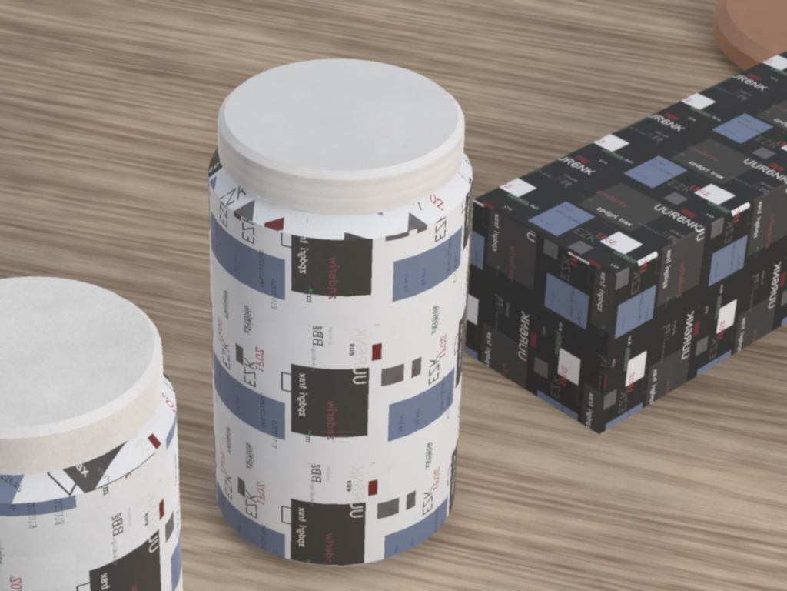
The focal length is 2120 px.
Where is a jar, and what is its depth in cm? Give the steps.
Position in the image: (337, 308)
Endpoints: (340, 59), (340, 566)
Size in pixels = 566 - 59 = 507 px
Real size ≈ 16.1 cm
Depth = focal length × real size / size in pixels = 2120 × 16.1 / 507 = 67.3 cm
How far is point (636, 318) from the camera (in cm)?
73.4
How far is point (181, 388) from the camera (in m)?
0.767
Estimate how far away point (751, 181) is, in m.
0.768
